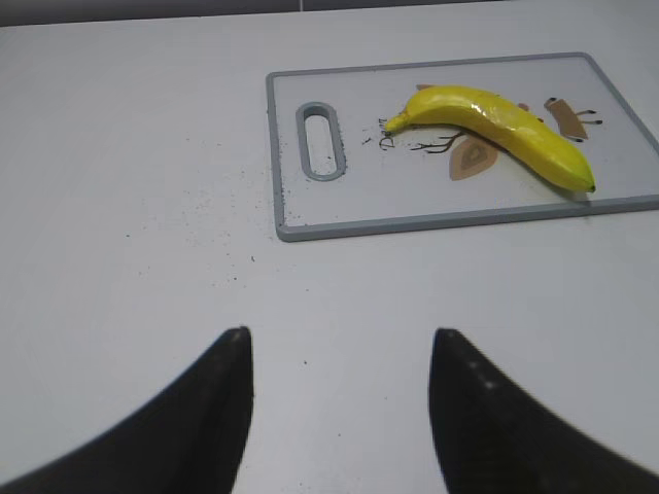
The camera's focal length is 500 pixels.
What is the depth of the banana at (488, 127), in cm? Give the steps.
Actual size ≈ 16.4 cm
Edge pixels: (408, 102), (585, 159)
Apparent size = sqrt((585 - 408)^2 + (159 - 102)^2) = 186 px
Distance from the camera = focal length * actual size / apparent size = 500 * 16.4 / 186 = 44.1 cm
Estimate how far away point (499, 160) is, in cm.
46.5
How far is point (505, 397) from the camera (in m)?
0.086
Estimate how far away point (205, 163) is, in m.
0.476
